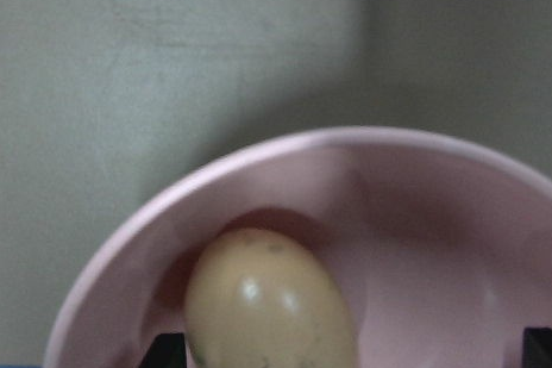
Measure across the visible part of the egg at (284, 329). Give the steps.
Physical size ≈ 4.4 cm
Edges: (186, 329), (355, 329)
Size in pixels = 355 − 186 = 169 px
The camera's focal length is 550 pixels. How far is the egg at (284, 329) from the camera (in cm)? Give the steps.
Depth = focal length × physical size / size in pixels = 550 × 4.4 / 169 = 14.3 cm
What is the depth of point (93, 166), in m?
0.160
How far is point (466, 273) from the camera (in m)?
0.159
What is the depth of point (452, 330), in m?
0.164
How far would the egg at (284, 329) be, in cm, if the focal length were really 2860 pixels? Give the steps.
Depth = focal length × physical size / size in pixels = 2860 × 4.4 / 169 = 74.5 cm
